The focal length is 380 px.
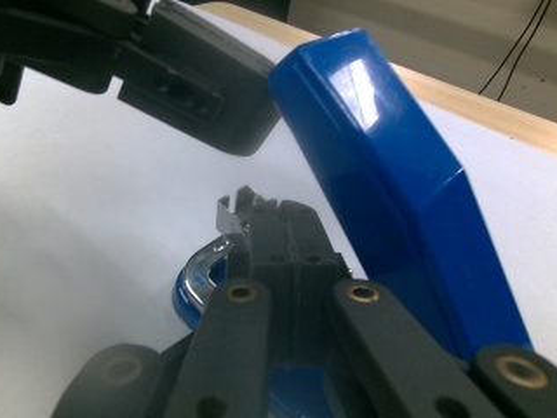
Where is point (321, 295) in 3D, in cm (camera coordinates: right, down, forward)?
(0.8, 1.7, 7.7)

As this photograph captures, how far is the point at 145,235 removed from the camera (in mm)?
166

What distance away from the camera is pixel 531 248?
0.19 meters

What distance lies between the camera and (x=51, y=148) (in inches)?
7.98

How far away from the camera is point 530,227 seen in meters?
0.20

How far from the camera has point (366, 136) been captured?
0.272 feet

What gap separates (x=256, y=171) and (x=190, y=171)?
0.04 metres

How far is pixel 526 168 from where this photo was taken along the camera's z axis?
9.33 inches

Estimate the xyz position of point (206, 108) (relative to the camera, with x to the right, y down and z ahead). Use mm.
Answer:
(-17, -24, 89)

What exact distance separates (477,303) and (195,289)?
8.6 centimetres

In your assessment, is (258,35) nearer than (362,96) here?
No

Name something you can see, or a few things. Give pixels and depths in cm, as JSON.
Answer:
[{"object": "lid", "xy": [392, 183], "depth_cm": 8.3}]

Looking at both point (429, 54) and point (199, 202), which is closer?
point (199, 202)

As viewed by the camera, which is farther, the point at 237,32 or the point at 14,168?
the point at 237,32

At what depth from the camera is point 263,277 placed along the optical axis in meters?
0.08

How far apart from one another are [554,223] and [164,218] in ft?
0.64

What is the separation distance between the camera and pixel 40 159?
0.643ft

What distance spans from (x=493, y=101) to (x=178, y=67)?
0.34m
